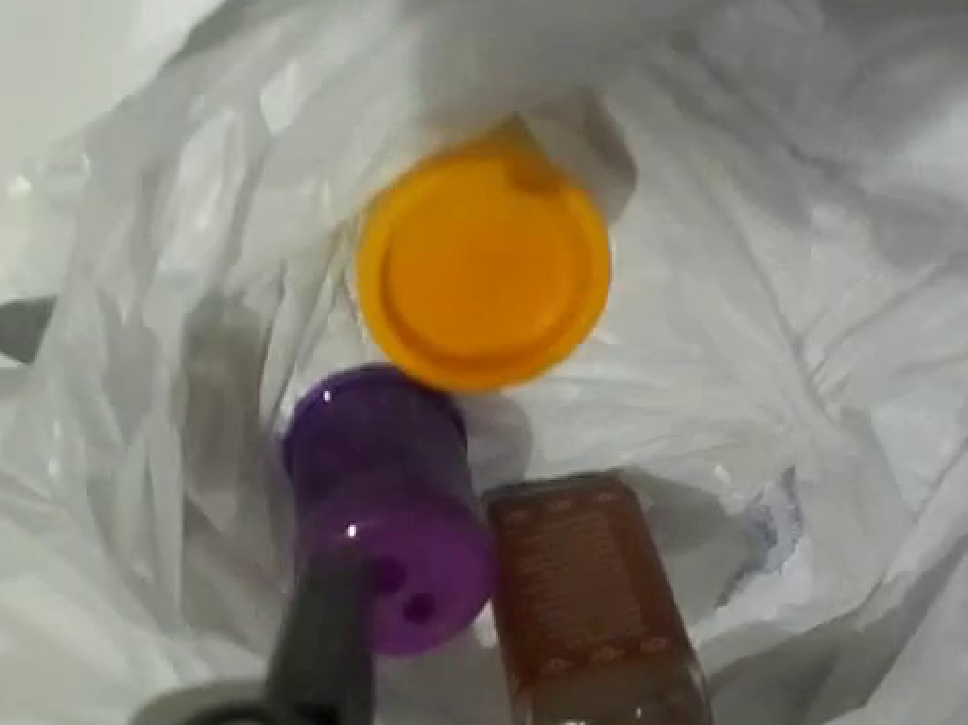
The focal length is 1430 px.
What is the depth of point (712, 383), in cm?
35.9
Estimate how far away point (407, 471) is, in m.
0.32
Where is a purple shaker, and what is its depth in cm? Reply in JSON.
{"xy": [376, 432], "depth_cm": 33.2}
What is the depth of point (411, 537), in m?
0.31
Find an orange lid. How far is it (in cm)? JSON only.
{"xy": [488, 251], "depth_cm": 27.7}
